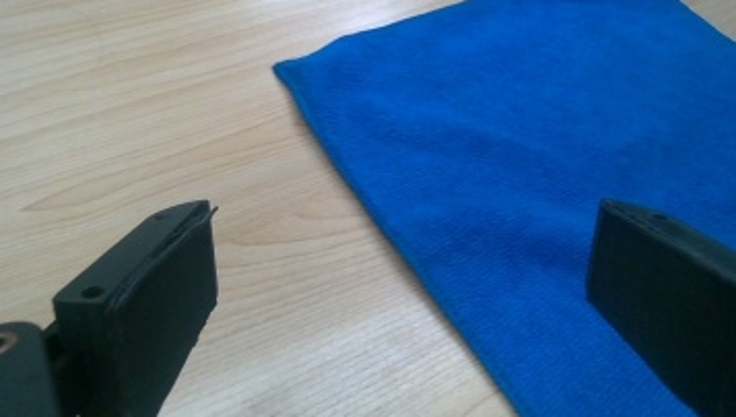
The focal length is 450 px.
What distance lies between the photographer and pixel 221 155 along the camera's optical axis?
8.32 inches

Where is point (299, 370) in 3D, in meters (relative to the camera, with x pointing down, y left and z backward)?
(0.058, 0.024, -0.160)

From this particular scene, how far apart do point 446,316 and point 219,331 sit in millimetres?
87

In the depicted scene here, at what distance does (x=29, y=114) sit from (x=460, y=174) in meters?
0.216

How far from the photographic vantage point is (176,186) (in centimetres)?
19.9

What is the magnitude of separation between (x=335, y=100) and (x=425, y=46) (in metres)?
0.077

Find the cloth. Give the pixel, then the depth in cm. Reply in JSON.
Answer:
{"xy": [553, 135], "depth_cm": 24.0}

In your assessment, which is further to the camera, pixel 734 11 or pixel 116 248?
pixel 734 11

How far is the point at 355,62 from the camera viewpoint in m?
0.252

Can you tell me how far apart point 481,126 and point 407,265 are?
9.2cm

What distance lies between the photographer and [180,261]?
7.9 centimetres

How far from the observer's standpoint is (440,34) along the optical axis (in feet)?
0.923

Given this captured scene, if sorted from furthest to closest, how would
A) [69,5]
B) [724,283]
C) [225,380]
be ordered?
[69,5], [225,380], [724,283]

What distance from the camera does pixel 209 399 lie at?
0.496 ft

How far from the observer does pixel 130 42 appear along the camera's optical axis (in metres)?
0.252

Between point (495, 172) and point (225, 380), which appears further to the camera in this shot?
point (495, 172)

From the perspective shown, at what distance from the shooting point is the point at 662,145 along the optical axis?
244mm

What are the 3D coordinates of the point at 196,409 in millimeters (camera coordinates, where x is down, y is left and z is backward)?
(67, 57, -149)
